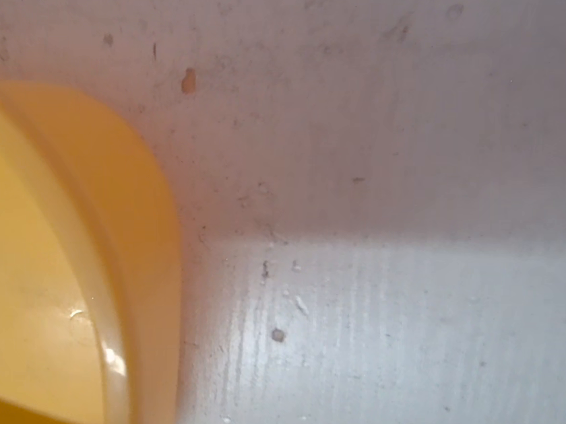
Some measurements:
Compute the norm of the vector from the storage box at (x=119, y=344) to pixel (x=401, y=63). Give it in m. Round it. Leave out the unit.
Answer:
0.10
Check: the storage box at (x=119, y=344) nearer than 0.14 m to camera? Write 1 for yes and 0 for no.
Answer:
1
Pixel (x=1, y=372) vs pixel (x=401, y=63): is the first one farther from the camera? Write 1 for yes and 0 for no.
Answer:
1
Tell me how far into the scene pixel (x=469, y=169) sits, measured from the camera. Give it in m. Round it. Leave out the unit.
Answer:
0.13
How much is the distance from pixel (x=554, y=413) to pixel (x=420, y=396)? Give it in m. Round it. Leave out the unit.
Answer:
0.03
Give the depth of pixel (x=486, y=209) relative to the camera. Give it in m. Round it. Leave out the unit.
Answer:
0.14
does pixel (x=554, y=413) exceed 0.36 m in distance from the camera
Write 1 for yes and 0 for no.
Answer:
0
